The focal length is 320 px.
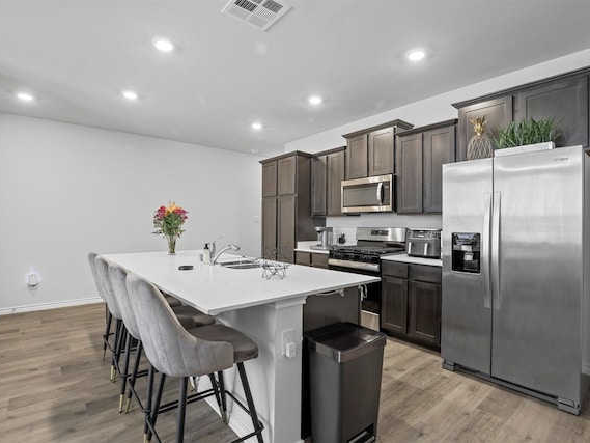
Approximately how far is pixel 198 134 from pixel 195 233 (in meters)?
1.85

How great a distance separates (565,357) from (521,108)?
2000 mm

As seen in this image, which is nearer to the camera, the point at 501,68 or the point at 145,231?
the point at 501,68

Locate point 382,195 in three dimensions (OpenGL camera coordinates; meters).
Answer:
(1.06, 0.32, -3.89)

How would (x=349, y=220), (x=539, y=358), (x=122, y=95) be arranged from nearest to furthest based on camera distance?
(x=539, y=358), (x=122, y=95), (x=349, y=220)

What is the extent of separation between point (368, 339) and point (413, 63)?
98.6 inches

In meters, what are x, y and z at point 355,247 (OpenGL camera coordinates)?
(0.75, -0.33, -4.01)

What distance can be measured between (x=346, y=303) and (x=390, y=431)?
0.78 metres

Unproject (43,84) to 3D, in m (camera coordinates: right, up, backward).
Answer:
(-2.69, 1.46, -3.37)

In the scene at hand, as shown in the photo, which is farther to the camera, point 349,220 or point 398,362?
point 349,220

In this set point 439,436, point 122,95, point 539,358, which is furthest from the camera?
point 122,95

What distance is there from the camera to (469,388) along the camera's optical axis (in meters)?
2.44

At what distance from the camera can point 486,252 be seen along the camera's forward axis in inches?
97.9

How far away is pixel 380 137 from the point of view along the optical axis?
398cm

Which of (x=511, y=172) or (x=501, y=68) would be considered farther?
(x=501, y=68)

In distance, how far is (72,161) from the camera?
187 inches

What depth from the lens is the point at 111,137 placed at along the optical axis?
5.11 meters

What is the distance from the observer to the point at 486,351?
8.23ft

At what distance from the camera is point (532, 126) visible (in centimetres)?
244

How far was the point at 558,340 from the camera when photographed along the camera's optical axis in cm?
219

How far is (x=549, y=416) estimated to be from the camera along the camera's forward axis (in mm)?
2095

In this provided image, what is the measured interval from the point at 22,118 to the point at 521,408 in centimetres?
637

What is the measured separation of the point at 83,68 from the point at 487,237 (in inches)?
153
